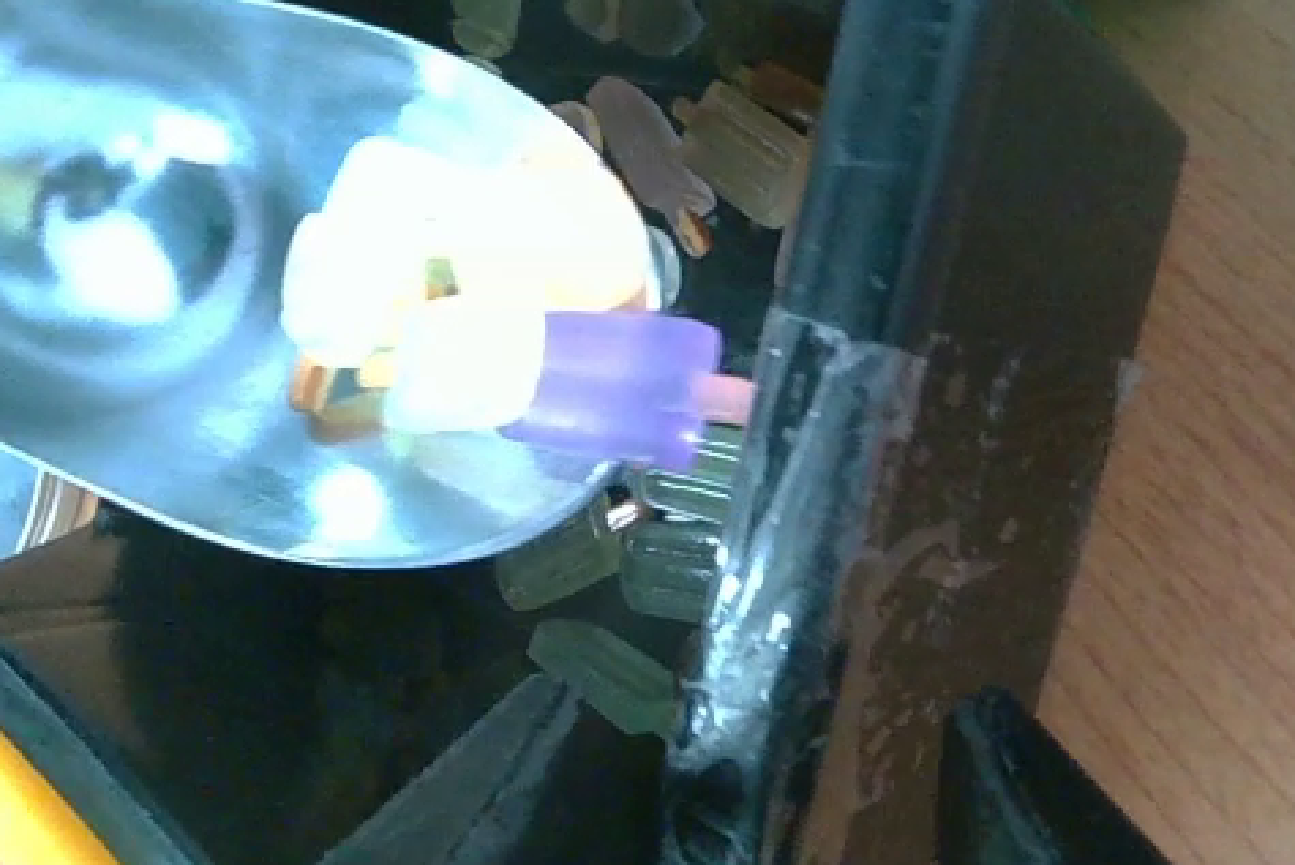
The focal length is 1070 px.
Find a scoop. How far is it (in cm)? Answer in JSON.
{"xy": [118, 145], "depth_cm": 13.8}
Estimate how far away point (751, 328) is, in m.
0.161
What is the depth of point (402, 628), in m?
0.182
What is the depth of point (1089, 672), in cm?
13.4
